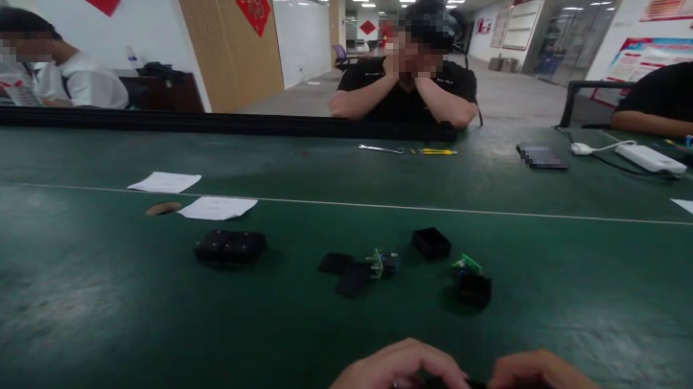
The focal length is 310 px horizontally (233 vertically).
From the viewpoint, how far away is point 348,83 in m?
1.008

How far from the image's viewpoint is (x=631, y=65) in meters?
3.233

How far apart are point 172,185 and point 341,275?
42.2 centimetres

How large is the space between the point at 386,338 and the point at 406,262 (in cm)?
11.5

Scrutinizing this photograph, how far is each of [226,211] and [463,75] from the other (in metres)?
0.924

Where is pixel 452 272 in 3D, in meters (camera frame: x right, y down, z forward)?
(0.132, 0.126, 0.388)

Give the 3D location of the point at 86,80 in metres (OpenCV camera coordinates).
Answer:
(-1.103, -0.654, 1.343)

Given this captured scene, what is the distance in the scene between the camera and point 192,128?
86.0 cm

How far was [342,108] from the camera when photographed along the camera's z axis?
2.995 ft

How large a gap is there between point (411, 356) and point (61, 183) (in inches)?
28.90

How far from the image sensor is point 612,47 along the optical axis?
140.99 inches

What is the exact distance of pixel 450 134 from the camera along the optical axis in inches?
33.69

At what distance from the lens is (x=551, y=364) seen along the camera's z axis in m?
0.221

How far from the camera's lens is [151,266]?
42.8 cm

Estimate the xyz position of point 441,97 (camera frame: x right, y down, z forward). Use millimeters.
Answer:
(290, -391, 877)

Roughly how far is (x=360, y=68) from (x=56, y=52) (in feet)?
4.477

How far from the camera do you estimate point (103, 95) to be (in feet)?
4.643
